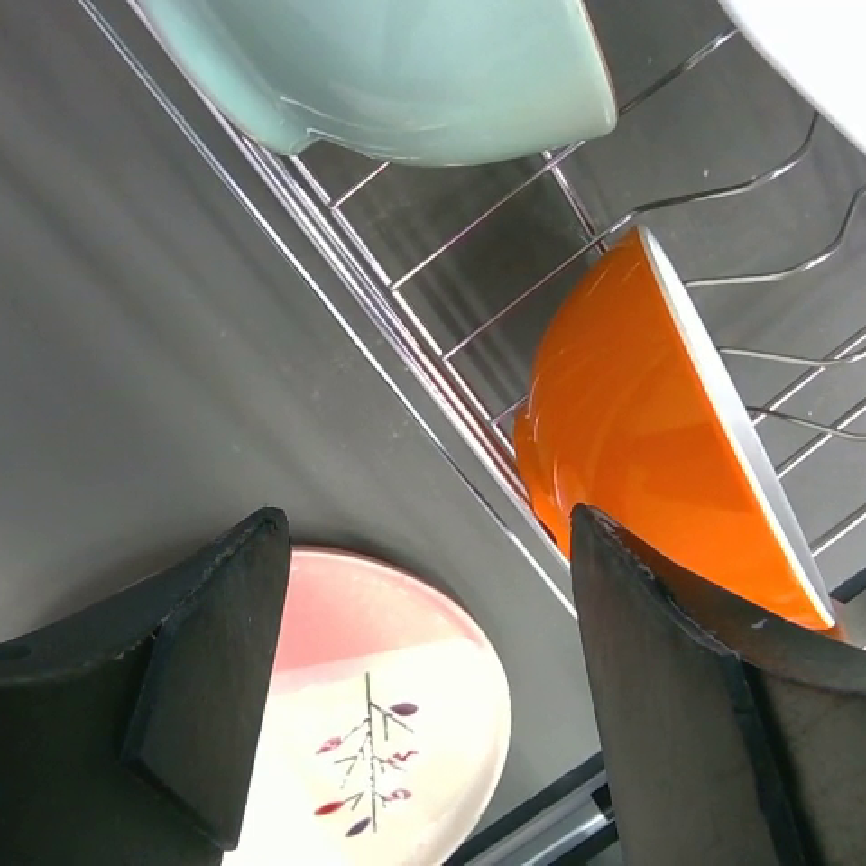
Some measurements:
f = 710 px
distance, fingertips to the mint green bowl at (396, 73) (cm): 8.6
